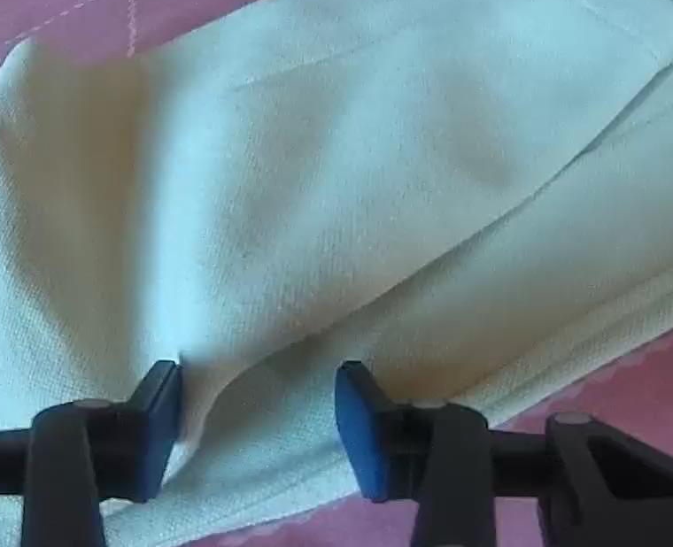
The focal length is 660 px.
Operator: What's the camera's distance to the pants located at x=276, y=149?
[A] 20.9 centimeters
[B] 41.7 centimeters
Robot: A
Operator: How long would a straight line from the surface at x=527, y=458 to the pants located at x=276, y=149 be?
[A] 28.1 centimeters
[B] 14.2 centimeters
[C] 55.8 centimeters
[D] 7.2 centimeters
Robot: B
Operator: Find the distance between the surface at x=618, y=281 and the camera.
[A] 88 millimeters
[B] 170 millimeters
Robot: B
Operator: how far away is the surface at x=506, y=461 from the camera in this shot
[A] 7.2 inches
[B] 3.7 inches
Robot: B
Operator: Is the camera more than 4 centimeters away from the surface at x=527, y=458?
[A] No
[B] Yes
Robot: B
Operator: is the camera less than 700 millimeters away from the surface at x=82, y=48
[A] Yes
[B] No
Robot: A
